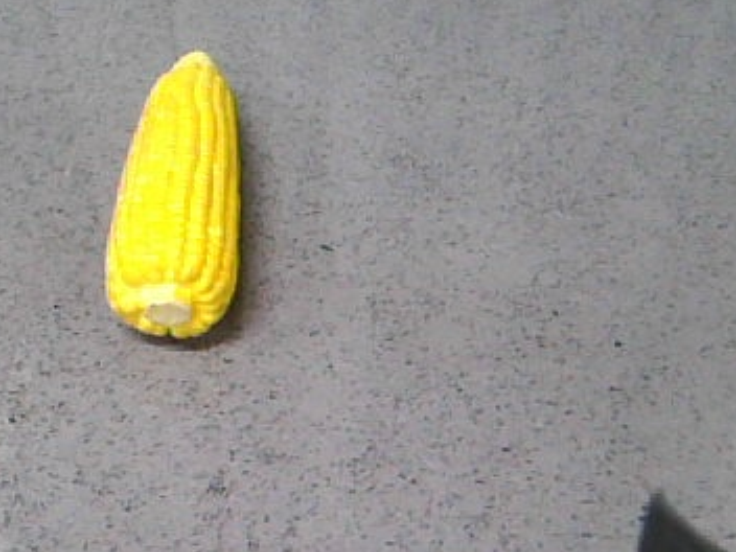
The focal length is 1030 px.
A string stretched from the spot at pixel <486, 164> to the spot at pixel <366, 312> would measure 11.8 cm.
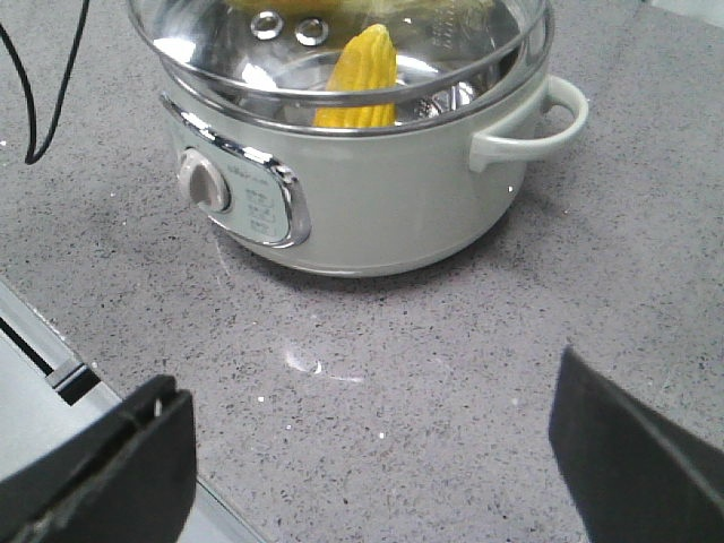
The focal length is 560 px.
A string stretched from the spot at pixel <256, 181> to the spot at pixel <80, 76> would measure 35.0 cm.
